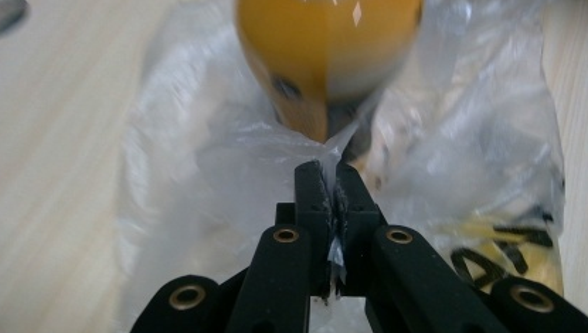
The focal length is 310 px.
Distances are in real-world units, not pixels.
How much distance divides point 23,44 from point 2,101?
57 mm

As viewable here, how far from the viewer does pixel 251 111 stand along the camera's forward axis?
189 millimetres

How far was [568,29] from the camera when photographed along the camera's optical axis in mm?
230

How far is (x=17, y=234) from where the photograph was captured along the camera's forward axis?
208 millimetres

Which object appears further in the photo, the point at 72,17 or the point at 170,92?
the point at 72,17

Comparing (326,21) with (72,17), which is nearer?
(326,21)

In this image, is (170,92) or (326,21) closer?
(326,21)

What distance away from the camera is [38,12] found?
28.1cm

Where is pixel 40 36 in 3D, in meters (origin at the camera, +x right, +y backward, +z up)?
(-0.223, -0.271, 0.115)

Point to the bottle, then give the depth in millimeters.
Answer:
(329, 46), 82 millimeters

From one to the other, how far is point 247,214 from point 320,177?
0.317 feet

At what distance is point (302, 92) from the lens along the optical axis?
0.10 m

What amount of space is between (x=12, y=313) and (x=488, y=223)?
28.0 centimetres

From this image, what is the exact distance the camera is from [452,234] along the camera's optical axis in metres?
0.15

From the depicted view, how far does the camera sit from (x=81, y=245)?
202 mm

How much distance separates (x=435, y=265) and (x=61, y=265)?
229mm

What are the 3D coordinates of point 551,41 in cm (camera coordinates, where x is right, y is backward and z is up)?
(19.3, -22.7, 9.3)

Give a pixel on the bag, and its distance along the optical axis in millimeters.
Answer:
(208,189), 192 millimeters

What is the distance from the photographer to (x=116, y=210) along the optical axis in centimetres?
20.8
